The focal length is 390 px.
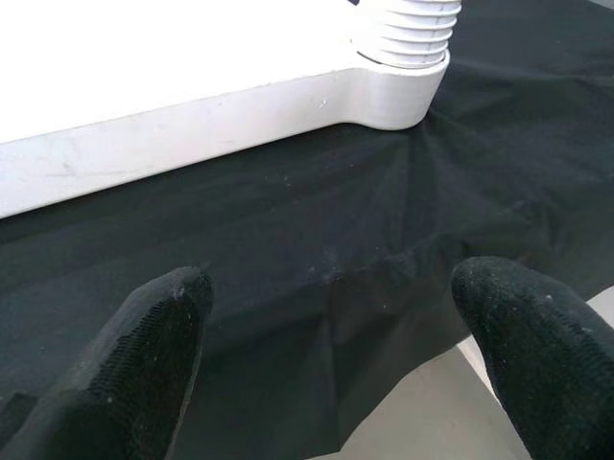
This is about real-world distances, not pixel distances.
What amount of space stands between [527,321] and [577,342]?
11mm

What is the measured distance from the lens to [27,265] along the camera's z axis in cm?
17.9

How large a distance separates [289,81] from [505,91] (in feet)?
0.634

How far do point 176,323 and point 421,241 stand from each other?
0.154m

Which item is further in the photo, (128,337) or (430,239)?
(430,239)

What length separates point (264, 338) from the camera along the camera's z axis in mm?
172

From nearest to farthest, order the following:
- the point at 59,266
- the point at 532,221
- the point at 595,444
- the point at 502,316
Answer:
1. the point at 595,444
2. the point at 502,316
3. the point at 59,266
4. the point at 532,221

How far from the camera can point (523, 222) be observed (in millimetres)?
225

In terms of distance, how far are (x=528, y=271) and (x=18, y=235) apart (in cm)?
21.6

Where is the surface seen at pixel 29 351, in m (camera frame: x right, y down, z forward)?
(-0.111, 0.048, 0.154)

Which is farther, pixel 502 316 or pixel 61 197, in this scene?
pixel 61 197

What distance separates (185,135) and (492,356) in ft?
0.593

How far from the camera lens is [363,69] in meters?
0.223

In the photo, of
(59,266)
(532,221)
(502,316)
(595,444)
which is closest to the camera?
(595,444)

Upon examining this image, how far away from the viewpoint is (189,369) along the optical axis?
8.6 centimetres

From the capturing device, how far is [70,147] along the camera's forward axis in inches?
7.12

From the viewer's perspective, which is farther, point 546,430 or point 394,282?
point 394,282

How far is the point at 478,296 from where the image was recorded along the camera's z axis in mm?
90

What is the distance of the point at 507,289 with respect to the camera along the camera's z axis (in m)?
0.081

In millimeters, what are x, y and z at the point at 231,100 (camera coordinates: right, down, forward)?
(-40, -68, 202)

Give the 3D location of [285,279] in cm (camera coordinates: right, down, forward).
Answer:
(-1.1, 2.3, 18.6)

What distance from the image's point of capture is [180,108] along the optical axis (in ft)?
0.630
